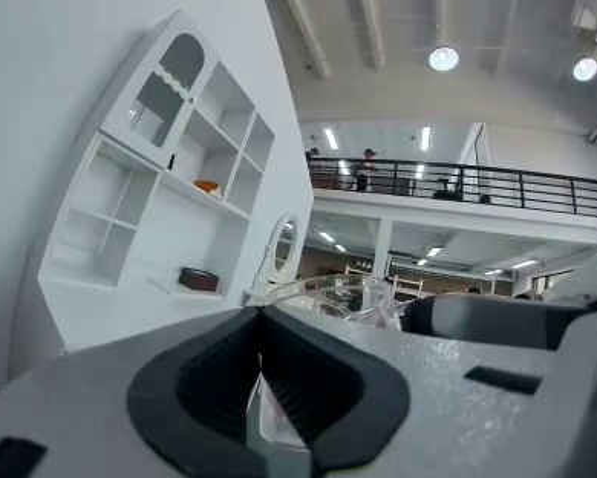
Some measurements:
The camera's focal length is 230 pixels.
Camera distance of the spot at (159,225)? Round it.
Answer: approx. 1.1 meters
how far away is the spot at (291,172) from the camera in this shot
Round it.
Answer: approx. 2.3 meters
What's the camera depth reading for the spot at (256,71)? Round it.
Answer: approx. 1.5 meters
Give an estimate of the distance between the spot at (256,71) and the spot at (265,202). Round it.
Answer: approx. 1.1 meters
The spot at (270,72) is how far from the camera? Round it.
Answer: approx. 1.6 meters
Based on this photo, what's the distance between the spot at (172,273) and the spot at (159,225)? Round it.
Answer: approx. 0.3 meters
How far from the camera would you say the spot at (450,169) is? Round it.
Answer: approx. 3.9 meters
